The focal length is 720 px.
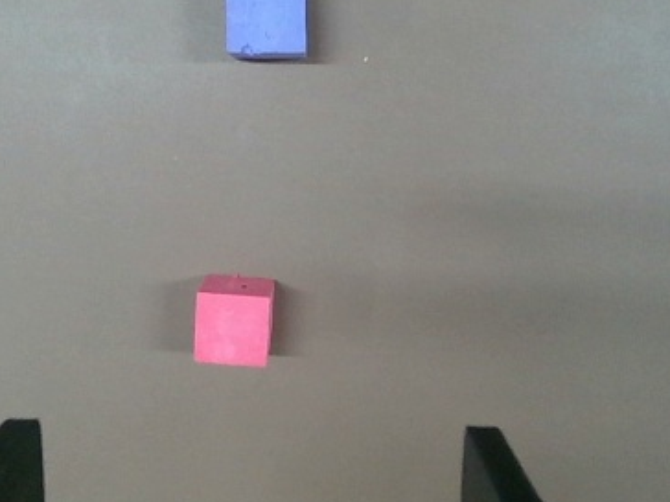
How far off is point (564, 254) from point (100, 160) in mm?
413

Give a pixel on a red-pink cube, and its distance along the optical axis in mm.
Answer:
(234,322), 579 mm

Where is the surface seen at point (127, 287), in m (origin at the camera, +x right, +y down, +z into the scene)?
(-0.185, 0.032, 0.630)

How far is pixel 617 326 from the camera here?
0.652 metres

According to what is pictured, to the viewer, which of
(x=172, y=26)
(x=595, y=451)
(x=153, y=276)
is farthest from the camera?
(x=595, y=451)

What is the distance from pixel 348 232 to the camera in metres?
0.627

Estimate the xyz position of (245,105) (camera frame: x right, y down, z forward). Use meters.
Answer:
(-0.077, -0.125, 0.601)

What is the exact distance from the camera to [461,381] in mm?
658

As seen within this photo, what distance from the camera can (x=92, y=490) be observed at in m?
0.668

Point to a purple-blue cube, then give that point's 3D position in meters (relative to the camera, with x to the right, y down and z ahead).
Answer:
(265, 19), at (-0.053, -0.177, 0.530)

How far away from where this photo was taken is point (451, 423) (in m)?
0.666

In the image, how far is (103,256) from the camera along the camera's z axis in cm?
62.3

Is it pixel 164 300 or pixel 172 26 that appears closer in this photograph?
pixel 172 26

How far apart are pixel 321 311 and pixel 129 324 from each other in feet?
0.563

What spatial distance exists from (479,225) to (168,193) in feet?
0.894

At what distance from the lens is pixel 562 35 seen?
0.599 metres

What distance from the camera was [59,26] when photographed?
58.1cm

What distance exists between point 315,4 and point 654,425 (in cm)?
48.3

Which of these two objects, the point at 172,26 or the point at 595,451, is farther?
the point at 595,451
